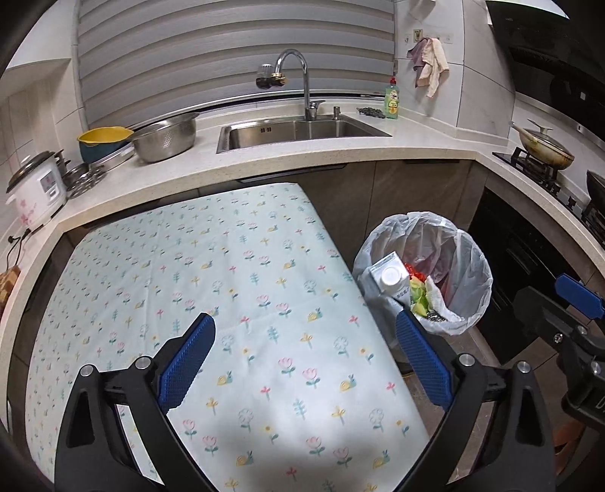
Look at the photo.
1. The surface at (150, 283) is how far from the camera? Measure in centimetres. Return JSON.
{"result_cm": 32.9}
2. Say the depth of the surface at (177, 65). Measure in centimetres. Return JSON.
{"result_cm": 68.8}
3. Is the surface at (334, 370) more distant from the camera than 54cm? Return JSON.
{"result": false}
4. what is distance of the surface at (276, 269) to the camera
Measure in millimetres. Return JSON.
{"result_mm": 346}
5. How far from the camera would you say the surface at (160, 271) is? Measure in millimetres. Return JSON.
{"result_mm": 351}
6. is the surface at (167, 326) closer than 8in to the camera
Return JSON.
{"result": false}
